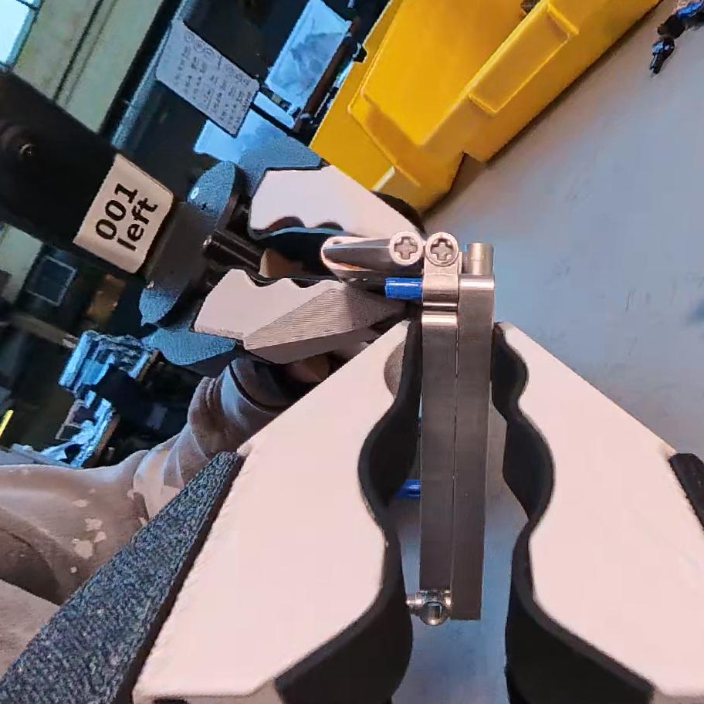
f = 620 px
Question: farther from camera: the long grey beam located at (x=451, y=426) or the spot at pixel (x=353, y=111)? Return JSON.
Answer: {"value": "spot at pixel (x=353, y=111)"}

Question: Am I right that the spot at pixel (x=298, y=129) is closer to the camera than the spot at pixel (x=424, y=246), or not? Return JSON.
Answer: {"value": false}

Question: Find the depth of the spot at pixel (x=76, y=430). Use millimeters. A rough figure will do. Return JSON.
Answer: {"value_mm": 4622}

